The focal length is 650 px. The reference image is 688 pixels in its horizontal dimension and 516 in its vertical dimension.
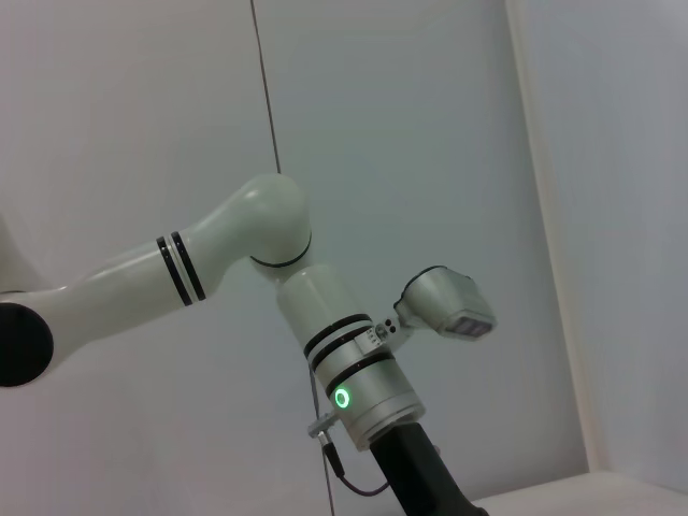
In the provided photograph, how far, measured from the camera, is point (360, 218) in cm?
82.5

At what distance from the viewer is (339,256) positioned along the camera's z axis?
2.678ft

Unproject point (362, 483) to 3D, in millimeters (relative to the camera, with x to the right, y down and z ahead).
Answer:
(14, 278, 814)

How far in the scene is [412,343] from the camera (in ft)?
2.750

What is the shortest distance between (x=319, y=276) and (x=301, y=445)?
0.343 m

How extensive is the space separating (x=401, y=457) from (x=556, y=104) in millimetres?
523

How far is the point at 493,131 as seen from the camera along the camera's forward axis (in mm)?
872

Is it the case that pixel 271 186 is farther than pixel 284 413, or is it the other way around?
pixel 284 413

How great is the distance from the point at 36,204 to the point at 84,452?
0.278 meters

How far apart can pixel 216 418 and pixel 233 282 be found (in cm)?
16.0

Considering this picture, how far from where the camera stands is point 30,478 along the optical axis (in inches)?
27.69

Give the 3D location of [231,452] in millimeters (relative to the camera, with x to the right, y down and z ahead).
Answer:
(-140, 225, 764)

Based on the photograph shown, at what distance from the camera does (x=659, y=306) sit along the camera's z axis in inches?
27.82

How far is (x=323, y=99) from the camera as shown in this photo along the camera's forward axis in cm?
81.8

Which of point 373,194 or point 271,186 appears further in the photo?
point 373,194

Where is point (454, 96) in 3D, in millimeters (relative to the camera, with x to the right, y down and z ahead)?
(136, -216, 861)

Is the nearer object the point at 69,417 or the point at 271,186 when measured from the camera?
the point at 271,186

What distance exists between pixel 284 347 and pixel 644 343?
16.30 inches

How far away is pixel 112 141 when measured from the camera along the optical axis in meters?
0.754

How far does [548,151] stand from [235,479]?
561 mm

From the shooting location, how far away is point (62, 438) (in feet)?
2.346
